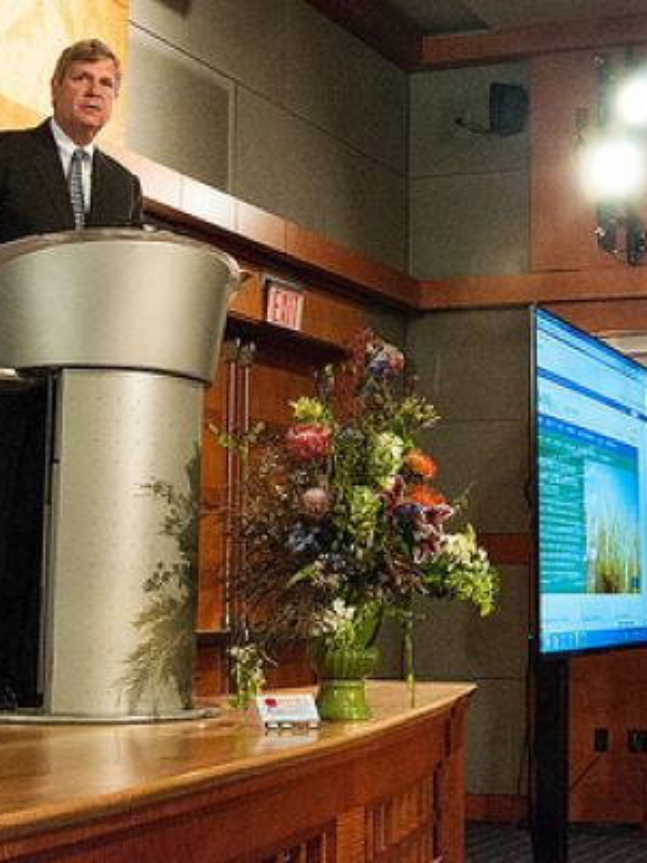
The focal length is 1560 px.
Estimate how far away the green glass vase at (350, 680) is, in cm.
268.4
